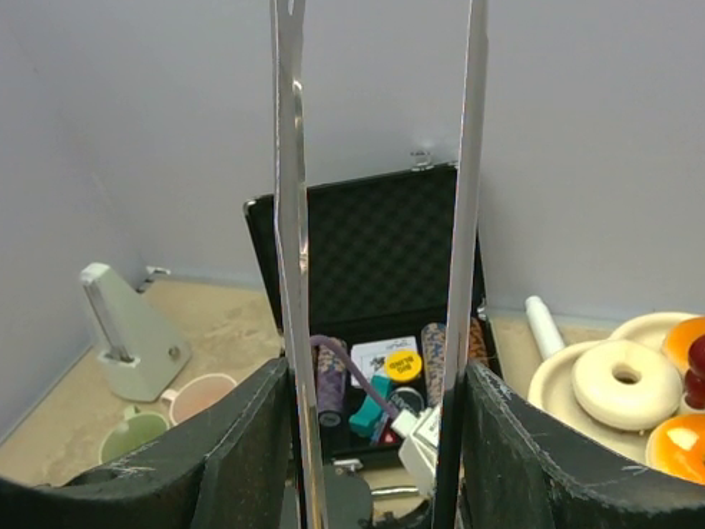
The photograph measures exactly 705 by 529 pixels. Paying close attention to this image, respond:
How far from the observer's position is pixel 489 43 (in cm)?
62.2

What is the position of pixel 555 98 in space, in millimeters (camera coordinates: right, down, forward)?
(227, -185, 628)

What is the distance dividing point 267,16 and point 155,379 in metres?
0.516

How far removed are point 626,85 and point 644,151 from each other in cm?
7.9

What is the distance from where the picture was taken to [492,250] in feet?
2.578

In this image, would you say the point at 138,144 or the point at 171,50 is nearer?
the point at 171,50

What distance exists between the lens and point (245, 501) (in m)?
0.090

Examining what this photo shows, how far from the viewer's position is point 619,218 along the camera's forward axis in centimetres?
68.0

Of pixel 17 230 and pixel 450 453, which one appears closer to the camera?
pixel 450 453

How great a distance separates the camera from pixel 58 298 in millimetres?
975

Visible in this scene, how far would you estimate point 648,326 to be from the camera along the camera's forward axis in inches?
15.96

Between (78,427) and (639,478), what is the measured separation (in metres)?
0.899

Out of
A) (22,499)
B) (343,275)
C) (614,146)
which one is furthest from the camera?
(343,275)

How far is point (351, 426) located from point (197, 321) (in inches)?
15.50

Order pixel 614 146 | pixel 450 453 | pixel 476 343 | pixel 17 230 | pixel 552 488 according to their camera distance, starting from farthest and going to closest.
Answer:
pixel 17 230
pixel 476 343
pixel 614 146
pixel 450 453
pixel 552 488

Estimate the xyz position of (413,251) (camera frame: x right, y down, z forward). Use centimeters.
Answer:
(8.4, -1.7, 76.8)

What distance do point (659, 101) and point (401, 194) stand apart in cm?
31.2

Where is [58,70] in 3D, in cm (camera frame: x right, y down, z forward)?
(-45.4, -29.8, 90.9)

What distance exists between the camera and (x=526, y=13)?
590mm

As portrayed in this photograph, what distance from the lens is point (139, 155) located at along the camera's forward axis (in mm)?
952

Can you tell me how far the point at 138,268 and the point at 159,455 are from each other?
3.680 ft

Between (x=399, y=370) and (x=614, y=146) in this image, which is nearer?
(x=614, y=146)

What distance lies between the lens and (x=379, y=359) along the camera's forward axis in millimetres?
758
